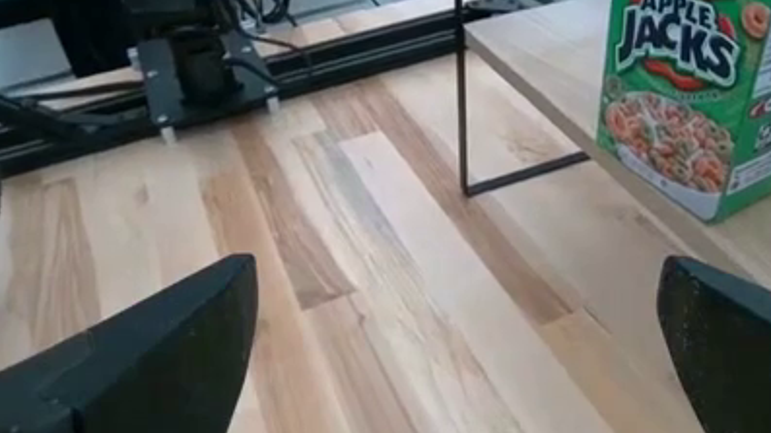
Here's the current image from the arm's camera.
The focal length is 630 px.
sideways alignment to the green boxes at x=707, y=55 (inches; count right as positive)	4
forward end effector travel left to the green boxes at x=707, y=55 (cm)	13
